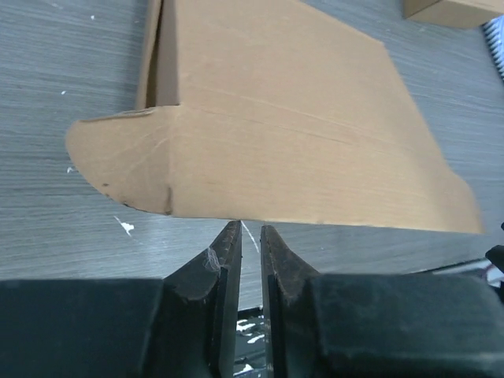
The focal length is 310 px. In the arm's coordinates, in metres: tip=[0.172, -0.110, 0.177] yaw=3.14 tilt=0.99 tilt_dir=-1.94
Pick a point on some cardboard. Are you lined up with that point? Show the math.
Cardboard: pixel (296, 125)
Going straight down, the gripper lands at: (245, 225)
Gap right in the image ≈ 0.053 m
Gap up in the image ≈ 0.061 m
Image right, in the arm's axes = (cos(yaw), sin(yaw)) = (cos(3.14), sin(3.14)) = (-1.000, 0.002)
Image up, in the arm's axes = (-sin(yaw), cos(yaw)) = (-0.002, -1.000)
Move = gap right × image right + gap up × image up = 0.053 × (-1.000, 0.002) + 0.061 × (-0.002, -1.000) = (-0.053, -0.061) m
Goal = tip + move = (0.172, -0.110) + (-0.053, -0.061) = (0.119, -0.171) m
Distance to move = √((-0.053)² + (-0.061)²) = 0.081 m
Lined up (within 0.02 m)? 0.081 ≥ 0.02, so no
